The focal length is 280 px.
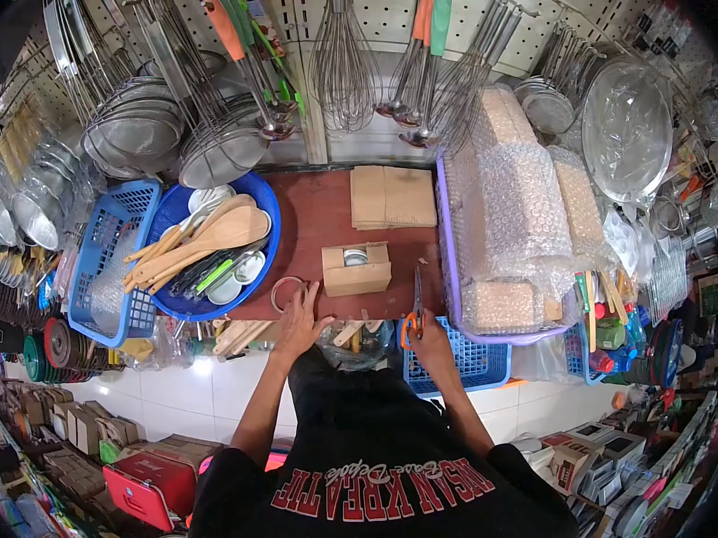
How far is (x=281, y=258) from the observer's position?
2.149ft

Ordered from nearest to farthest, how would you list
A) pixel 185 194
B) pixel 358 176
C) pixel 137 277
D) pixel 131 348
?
pixel 137 277 < pixel 185 194 < pixel 358 176 < pixel 131 348

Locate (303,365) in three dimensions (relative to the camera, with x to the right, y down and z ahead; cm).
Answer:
(-15.9, 27.8, 75.3)

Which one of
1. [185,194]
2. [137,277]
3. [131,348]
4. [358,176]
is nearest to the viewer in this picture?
[137,277]

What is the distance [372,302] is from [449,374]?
0.783 feet

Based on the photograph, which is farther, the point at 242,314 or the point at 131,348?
the point at 131,348

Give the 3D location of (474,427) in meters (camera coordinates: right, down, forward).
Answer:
(0.202, 0.273, 0.391)

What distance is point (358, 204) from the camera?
2.145ft

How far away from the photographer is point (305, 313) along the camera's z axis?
54.0 cm

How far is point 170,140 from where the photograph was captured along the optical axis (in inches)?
12.29

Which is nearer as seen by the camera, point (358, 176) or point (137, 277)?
point (137, 277)

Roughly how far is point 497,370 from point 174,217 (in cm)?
115.6

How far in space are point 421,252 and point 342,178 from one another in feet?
0.934

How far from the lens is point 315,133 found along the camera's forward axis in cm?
56.8

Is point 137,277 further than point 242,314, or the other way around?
point 242,314

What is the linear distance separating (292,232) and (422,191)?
1.115 ft

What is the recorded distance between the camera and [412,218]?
0.647 m

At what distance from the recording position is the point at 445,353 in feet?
1.549

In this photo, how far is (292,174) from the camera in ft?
2.315

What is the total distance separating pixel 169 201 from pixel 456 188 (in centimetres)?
64.2

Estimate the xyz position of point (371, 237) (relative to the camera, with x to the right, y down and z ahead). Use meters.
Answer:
(0.031, -0.078, 0.672)

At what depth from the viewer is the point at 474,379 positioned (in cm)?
93.9

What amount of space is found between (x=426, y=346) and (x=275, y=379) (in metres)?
0.284
